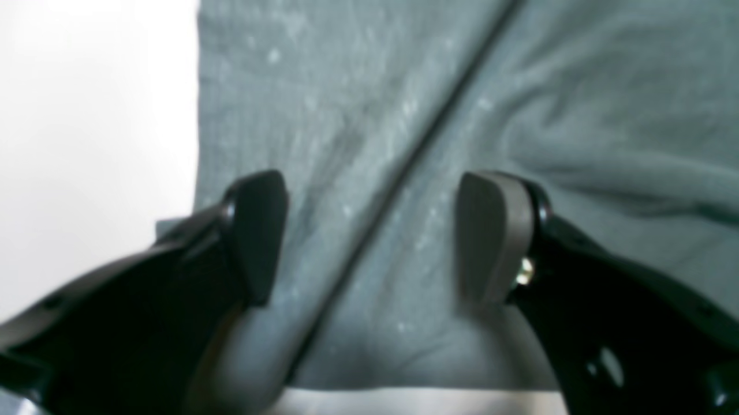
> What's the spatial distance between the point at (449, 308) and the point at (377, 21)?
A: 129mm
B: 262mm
A
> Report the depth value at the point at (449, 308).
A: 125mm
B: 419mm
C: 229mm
A
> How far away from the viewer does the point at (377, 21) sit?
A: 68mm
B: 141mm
B
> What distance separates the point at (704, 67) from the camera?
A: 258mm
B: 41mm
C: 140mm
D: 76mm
C
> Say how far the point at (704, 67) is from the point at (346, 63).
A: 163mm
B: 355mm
A
